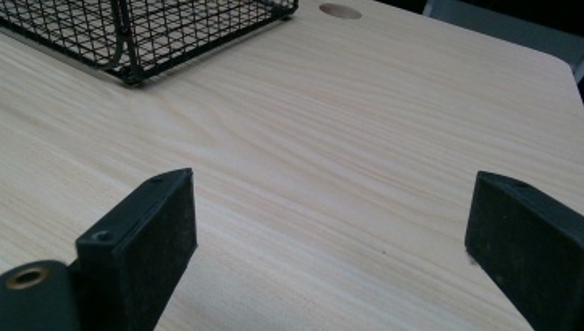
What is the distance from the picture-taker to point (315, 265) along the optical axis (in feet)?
0.47

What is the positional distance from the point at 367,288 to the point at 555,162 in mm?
176

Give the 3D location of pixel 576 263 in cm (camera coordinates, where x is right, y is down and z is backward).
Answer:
(4.7, 1.6, -5.7)

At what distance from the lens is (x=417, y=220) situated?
0.17 metres

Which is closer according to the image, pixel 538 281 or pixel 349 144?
pixel 538 281

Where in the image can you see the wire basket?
[141,16]

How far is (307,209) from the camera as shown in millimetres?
164

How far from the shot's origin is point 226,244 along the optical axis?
144 millimetres

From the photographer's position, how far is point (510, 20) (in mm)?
1782

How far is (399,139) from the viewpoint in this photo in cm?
21.9

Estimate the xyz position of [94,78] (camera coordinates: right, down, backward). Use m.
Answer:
(-0.124, -0.055, -0.220)

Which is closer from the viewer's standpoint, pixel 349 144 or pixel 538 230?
pixel 538 230

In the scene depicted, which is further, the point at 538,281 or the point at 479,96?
the point at 479,96

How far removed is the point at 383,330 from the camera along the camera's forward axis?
126 millimetres

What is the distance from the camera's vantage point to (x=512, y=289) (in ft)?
0.24

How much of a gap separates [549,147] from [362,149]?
0.14m

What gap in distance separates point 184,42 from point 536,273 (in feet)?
0.86

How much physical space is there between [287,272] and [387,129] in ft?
0.41
